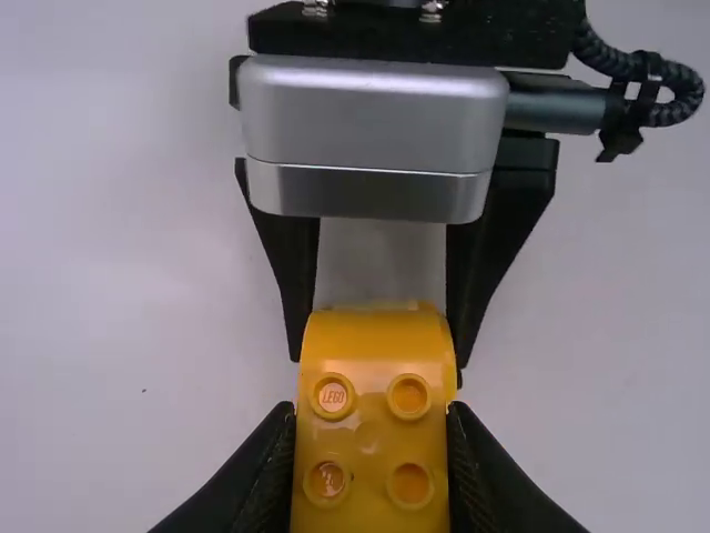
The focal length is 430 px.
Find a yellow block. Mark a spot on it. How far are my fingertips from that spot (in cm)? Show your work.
Where the fingertips would meet: pixel (366, 428), depth: about 9.5 cm
Yellow block: pixel (372, 445), depth: about 8.6 cm
Ahead = object depth - fingertip depth = 8.6 - 9.5 = -0.9 cm
Right of the fingertips: about 0.1 cm
Down from the fingertips: about 0.0 cm
Total distance = sqrt(ahead^2 + right^2 + down^2) = sqrt((-0.9)^2 + 0.1^2 + 0.0^2) = 0.9 cm
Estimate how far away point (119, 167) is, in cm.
23.2
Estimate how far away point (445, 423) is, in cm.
9.0
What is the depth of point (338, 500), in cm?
8.2
